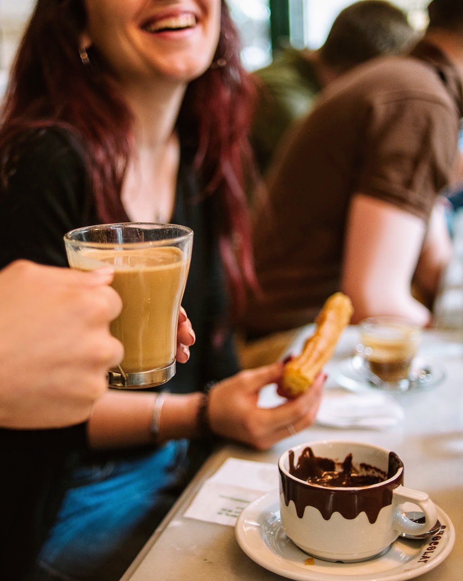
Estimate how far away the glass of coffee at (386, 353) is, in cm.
98.3
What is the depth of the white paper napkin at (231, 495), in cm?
66.6
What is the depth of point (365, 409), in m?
0.860
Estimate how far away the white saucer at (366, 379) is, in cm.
98.5
